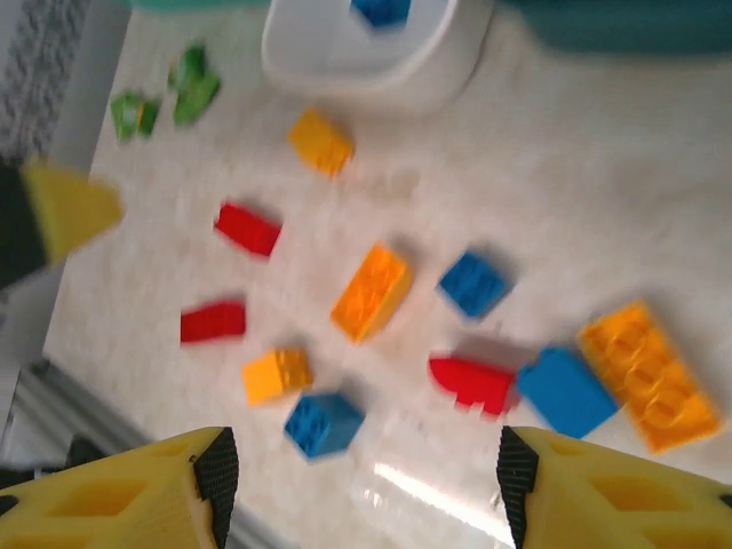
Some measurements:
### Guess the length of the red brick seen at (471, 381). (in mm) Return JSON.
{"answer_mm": 44}

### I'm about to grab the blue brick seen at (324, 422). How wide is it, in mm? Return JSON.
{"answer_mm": 47}

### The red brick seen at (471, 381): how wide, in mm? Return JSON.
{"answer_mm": 25}

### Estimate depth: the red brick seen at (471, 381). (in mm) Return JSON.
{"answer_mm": 244}

